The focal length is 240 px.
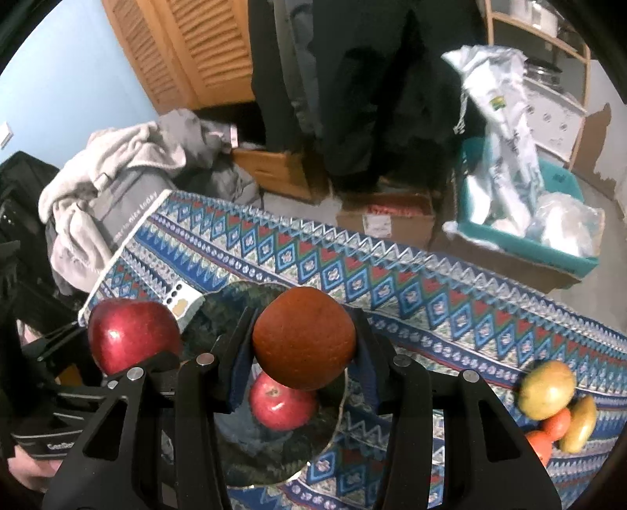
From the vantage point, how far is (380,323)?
24.6 centimetres

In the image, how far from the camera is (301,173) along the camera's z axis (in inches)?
29.76

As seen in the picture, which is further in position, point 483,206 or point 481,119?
point 483,206

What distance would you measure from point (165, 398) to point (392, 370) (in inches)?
3.08

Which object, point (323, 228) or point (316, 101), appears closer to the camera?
point (323, 228)

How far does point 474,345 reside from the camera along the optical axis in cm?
21.0

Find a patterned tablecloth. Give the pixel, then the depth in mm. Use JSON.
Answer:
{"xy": [392, 275], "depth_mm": 279}

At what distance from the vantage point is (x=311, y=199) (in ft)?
2.766

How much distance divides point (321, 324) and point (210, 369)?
0.146 ft

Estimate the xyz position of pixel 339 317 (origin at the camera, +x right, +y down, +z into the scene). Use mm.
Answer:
(14, 25, 94)

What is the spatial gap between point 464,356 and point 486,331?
0.043m

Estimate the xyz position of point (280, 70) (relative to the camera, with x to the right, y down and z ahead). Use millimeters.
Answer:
(-47, -378, 393)

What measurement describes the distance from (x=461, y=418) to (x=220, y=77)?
0.830 m

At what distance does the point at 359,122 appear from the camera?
0.394m

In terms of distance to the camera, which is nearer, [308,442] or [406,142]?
[308,442]

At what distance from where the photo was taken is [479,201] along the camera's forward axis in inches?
14.36

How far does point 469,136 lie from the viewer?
1.246ft

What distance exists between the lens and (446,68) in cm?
25.9
